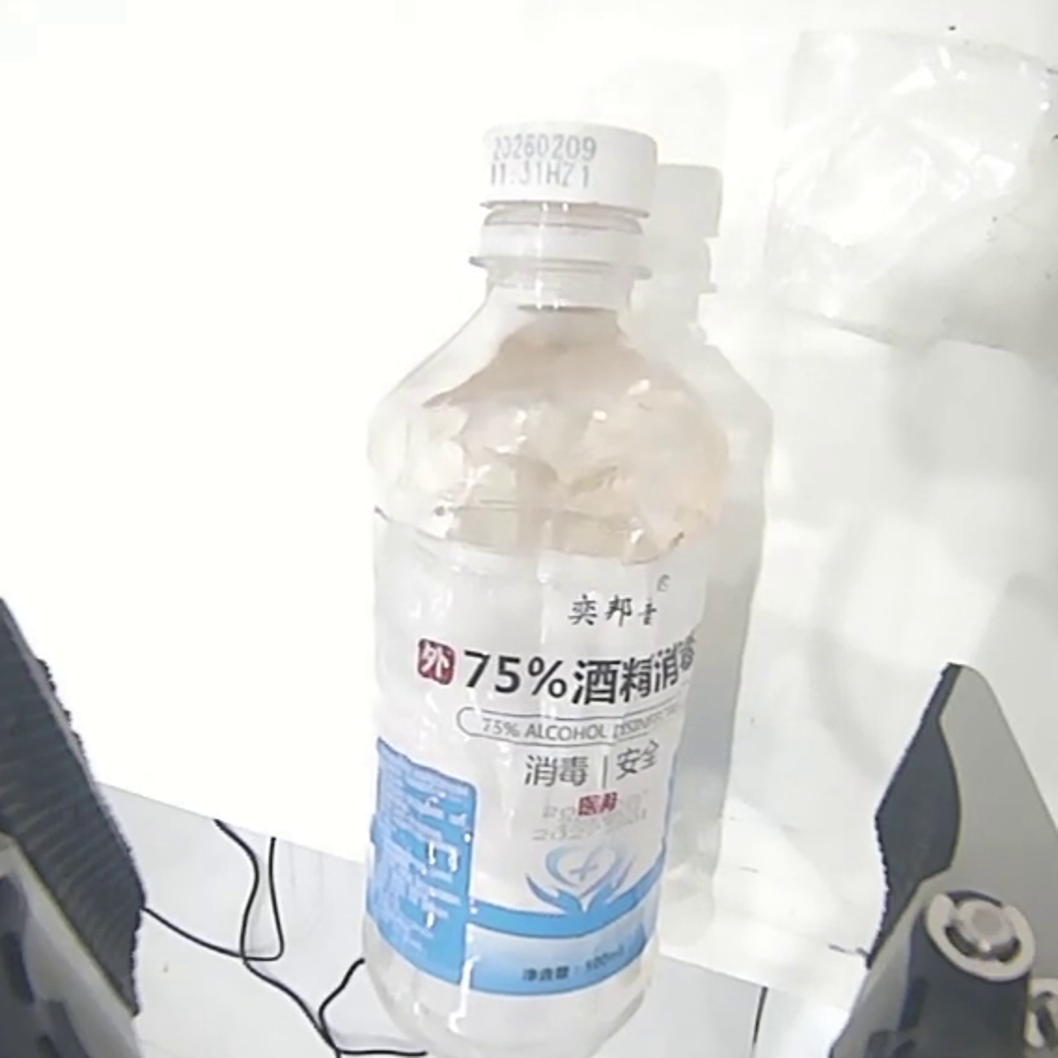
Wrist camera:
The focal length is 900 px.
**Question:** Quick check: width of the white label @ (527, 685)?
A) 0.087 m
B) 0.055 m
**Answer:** B

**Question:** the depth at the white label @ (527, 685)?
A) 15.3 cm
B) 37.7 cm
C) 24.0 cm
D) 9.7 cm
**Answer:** A

